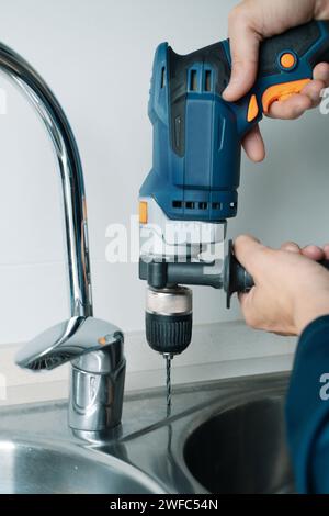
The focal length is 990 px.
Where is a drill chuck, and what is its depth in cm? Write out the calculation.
Pixel: (169, 318)
Endpoints: (169, 288), (169, 354)
Apparent span = 354 - 288 = 66 px
Actual span ~ 6.2 cm
Depth = focal length * actual span / apparent span = 990 * 6.2 / 66 = 93.0 cm
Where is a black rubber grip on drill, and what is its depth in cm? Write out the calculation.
Pixel: (168, 332)
Endpoints: (146, 328), (191, 336)
Apparent span = sqrt((191 - 146)**2 + (336 - 328)**2) = 46 px
Actual span ~ 4.3 cm
Depth = focal length * actual span / apparent span = 990 * 4.3 / 46 = 92.5 cm
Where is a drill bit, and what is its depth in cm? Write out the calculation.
Pixel: (168, 382)
Endpoints: (168, 354), (169, 416)
Apparent span = sqrt((169 - 168)**2 + (416 - 354)**2) = 62 px
Actual span ~ 6.0 cm
Depth = focal length * actual span / apparent span = 990 * 6.0 / 62 = 95.8 cm
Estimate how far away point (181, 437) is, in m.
0.945
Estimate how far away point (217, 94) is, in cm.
91.1
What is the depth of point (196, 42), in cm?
106.8
